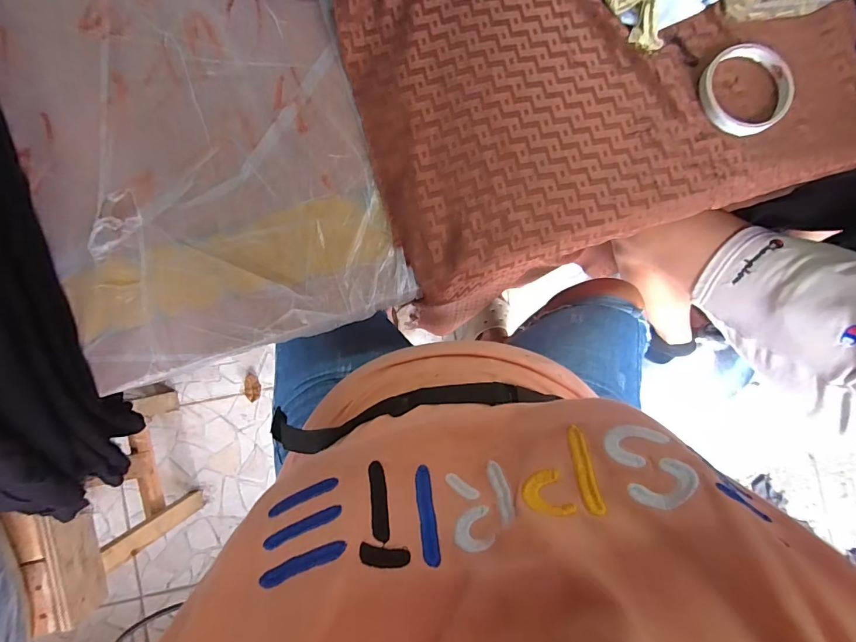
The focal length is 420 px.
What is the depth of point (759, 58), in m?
0.396
